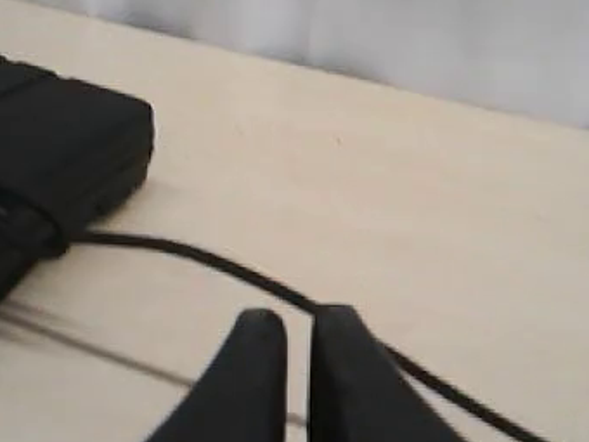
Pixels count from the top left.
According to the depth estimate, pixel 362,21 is 71.0 centimeters from the camera.
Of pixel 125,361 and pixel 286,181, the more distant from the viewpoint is pixel 286,181.
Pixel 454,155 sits 63.1 centimeters from the camera.
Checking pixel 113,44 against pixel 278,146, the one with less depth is pixel 278,146.
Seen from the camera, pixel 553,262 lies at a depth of 52.7 centimeters.
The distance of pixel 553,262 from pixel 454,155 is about 13.3 centimeters.
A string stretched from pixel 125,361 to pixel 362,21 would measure 40.9 centimeters.
